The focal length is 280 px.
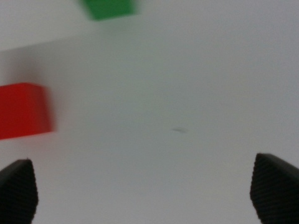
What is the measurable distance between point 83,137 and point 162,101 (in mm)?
95

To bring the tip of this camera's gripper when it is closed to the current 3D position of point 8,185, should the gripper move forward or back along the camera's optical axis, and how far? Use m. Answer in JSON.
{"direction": "back", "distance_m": 0.019}

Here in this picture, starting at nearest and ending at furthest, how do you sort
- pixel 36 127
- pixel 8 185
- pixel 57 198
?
pixel 8 185, pixel 36 127, pixel 57 198

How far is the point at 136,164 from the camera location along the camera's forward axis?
303mm

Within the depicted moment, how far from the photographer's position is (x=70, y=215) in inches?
11.78

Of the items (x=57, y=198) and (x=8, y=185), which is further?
(x=57, y=198)

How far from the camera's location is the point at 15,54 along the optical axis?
30.4 cm

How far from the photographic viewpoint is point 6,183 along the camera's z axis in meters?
0.099

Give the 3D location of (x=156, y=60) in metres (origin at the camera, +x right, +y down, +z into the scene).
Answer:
(0.008, -0.056, 0.307)

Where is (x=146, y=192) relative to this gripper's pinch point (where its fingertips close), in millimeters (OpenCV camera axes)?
(-2, 53, 182)

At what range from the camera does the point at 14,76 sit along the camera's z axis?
30.2cm

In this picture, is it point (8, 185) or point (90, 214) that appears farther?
point (90, 214)

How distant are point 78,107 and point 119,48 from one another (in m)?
0.079

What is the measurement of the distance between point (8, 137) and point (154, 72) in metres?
0.160

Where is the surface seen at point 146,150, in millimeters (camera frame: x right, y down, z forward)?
(-3, 41, 304)

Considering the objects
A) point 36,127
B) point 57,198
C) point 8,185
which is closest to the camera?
point 8,185

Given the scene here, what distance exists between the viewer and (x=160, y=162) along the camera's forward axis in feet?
0.989

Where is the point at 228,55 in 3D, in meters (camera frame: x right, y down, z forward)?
(0.084, -0.060, 0.308)

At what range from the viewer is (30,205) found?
120 millimetres

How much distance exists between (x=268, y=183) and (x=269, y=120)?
8.06 inches

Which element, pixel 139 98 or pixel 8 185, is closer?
pixel 8 185

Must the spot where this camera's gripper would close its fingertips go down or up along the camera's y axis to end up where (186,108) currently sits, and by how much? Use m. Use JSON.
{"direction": "up", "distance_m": 0.036}

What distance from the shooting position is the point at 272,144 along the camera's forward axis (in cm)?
30.4

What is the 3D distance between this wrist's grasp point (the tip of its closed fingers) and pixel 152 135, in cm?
18.6

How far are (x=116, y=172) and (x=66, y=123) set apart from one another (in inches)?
3.01

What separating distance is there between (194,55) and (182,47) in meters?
0.015

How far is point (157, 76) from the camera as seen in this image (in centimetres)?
30.6
